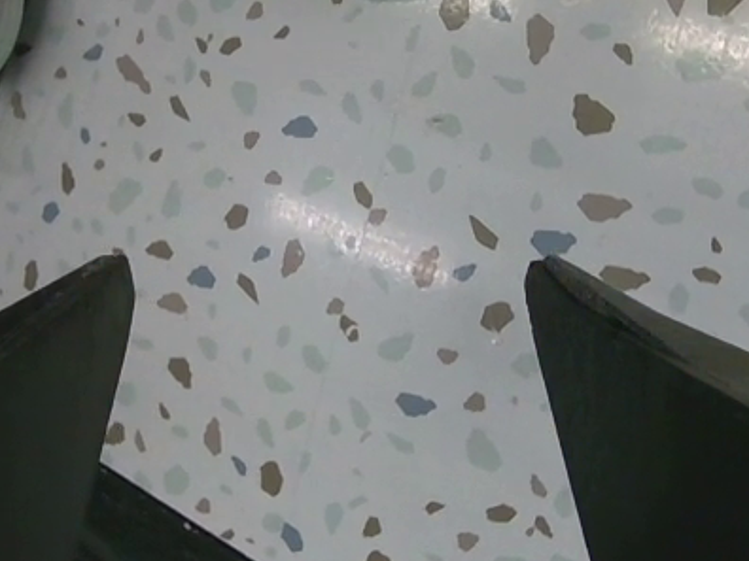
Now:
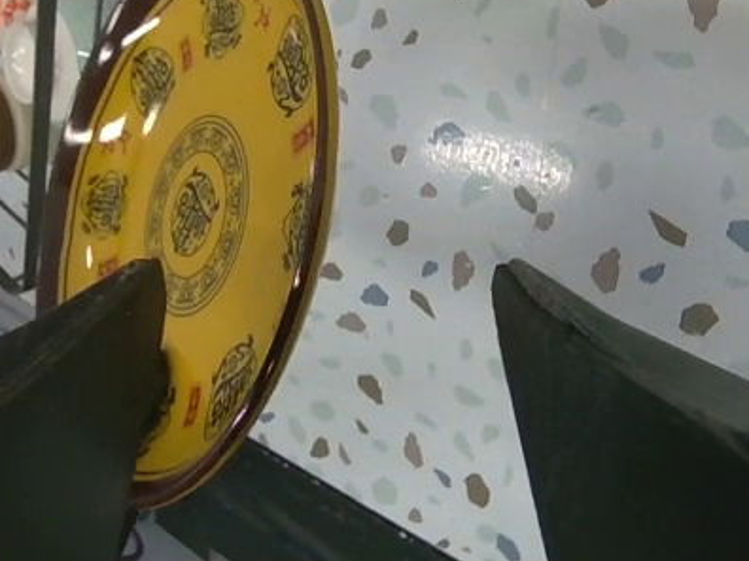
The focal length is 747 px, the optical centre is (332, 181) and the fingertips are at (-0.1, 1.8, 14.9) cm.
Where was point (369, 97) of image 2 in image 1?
[232, 83]
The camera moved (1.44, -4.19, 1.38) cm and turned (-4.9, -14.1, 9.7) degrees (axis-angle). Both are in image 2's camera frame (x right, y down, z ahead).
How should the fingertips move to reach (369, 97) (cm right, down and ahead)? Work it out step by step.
Same point in image 1: (232, 83)
Lens distortion: small
Corrected for the turn = (232, 83) rotated by (4.9, 14.1, -9.7) degrees = (395, 21)
Shift in y = 21 − 97 = -76 px
Pixels from centre = 21 − 181 = -160 px
Depth = (focal length × move down − pixels from centre × move ahead) ÷ shift = (747 × (-4.19) − (-160) × 1.38) ÷ (-76) = (-3129.93 − (-220.8)) ÷ (-76) = -2909.13 ÷ (-76) = 38.3 cm
Right of the camera = (x − centre x) × depth ÷ focal length = (369 − 332) × 38.3 ÷ 747 = 1.9 cm
Down from the camera = (y − centre y) × depth ÷ focal length = (97 − 181) × 38.3 ÷ 747 = -4.3 cm
Offset = (right, down, depth) − fingertips = (1.9, -4.3, 38.3) − (-0.1, 1.8, 14.9) = (2.0, -6.1, 23.4) cm
Would closing now pinch that exact spot? no
